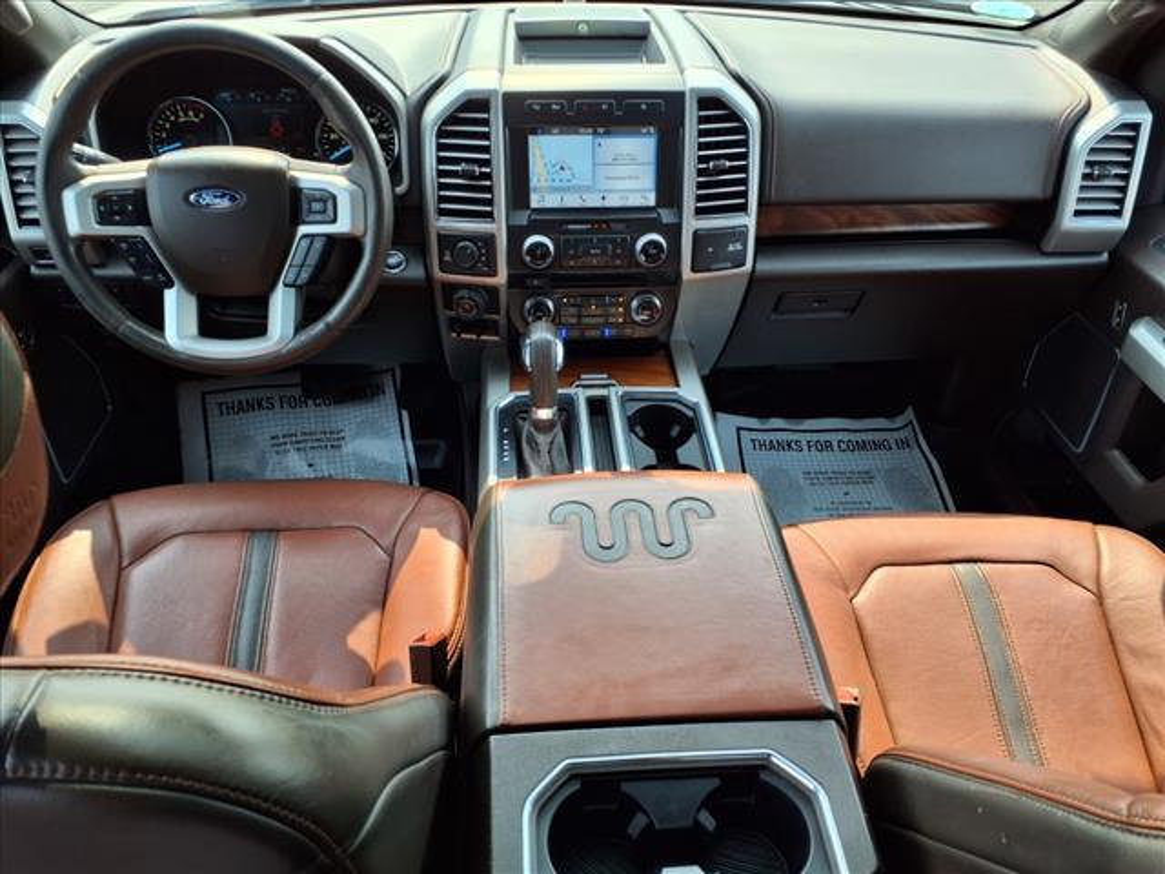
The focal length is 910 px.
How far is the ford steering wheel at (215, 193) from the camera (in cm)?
104.5
